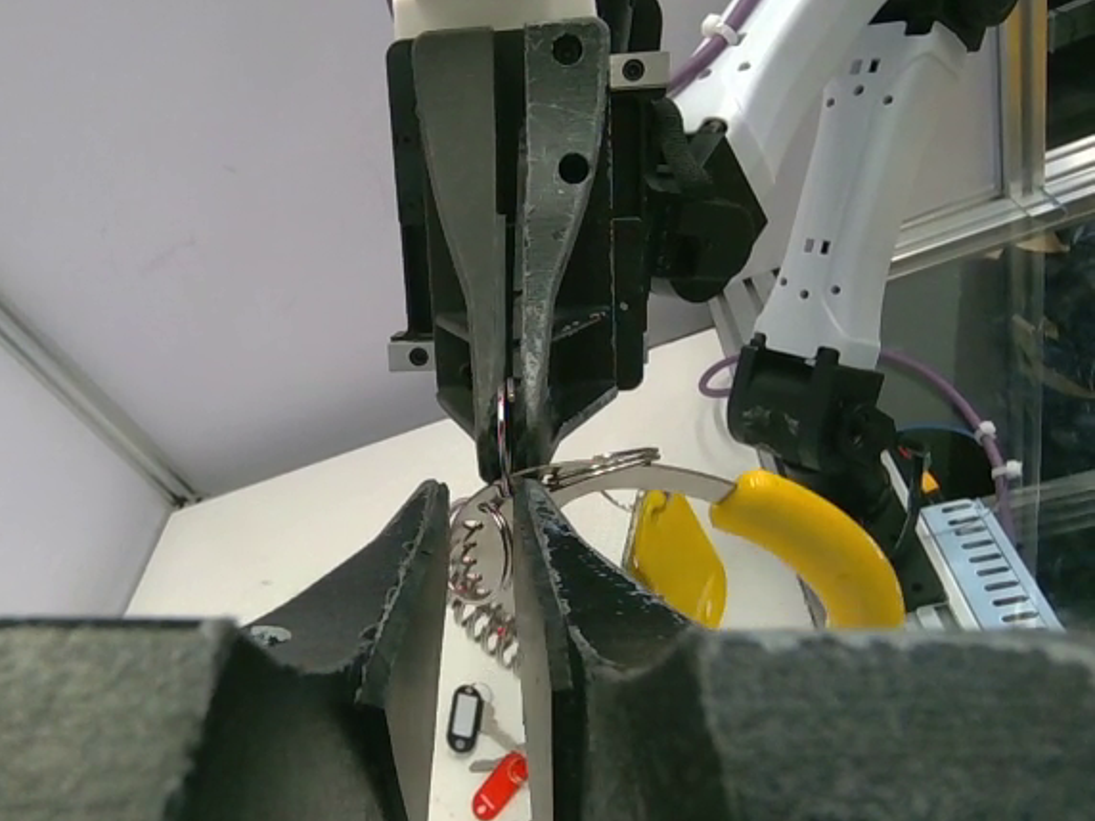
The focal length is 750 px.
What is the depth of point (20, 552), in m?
0.788
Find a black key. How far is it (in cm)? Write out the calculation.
Location: (466, 720)
Edge pixels: (459, 753), (471, 685)
Span in pixels = sqrt((471 - 459)^2 + (753 - 685)^2) = 69 px
Real span: about 4.7 cm
Depth = focal length * real span / span in pixels = 750 * 4.7 / 69 = 51.1 cm
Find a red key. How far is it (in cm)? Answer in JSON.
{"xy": [500, 785], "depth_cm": 50.2}
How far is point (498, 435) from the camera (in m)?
0.156
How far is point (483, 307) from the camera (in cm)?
16.9
